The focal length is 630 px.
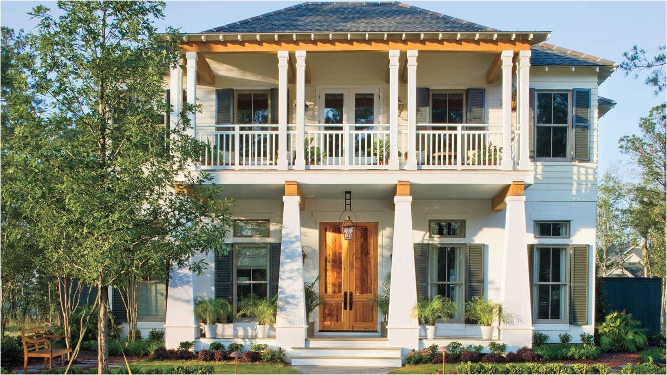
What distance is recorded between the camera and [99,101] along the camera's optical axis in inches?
397

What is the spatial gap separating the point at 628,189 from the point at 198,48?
56.0 ft

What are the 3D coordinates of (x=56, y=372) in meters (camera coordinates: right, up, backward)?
(-4.93, -3.28, -11.27)

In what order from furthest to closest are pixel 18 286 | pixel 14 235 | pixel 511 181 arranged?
pixel 18 286 > pixel 511 181 > pixel 14 235

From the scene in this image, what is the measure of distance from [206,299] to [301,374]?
12.3 ft

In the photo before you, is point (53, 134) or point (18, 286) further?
point (18, 286)

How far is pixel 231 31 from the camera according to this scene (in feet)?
45.8

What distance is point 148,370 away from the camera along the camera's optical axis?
11555mm

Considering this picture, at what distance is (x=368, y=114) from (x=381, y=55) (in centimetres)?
157

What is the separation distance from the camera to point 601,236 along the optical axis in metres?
28.9

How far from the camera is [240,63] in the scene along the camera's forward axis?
49.8 feet

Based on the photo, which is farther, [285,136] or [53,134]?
[285,136]

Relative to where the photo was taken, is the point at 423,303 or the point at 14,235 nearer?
the point at 14,235

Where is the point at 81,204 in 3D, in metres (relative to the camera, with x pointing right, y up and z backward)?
(-3.65, -0.25, -9.17)

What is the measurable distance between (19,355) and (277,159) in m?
6.49

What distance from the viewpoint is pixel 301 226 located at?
1532 centimetres

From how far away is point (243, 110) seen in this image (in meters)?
15.6

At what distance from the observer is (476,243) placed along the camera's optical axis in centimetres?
1502

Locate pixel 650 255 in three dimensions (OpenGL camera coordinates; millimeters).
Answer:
(10699, -2299, -21406)

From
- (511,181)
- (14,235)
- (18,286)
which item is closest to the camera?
(14,235)

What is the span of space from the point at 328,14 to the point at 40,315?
36.9 feet

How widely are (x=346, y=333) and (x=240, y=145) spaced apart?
5260mm

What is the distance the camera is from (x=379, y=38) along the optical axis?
522 inches
